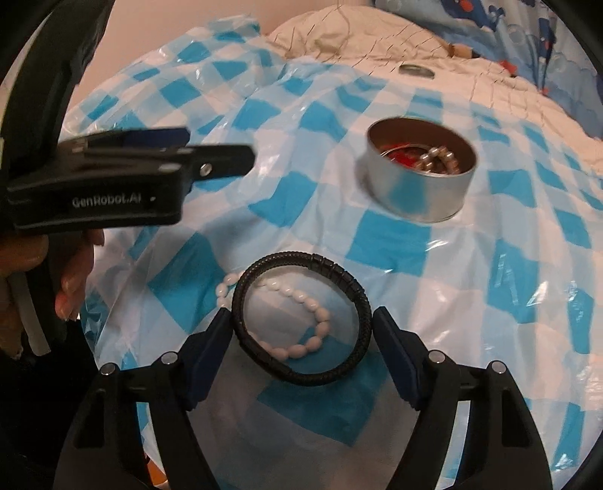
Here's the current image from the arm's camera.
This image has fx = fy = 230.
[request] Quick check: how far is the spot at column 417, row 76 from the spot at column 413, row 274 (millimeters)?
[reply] 561 mm.
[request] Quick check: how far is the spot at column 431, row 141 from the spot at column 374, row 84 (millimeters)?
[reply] 248 mm.
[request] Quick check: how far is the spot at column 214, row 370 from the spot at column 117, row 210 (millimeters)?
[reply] 71 mm.
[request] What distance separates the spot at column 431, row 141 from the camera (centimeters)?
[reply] 18.2 cm.
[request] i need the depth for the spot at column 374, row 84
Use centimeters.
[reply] 32.9 cm.
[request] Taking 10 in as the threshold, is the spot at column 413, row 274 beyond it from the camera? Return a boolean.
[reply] False
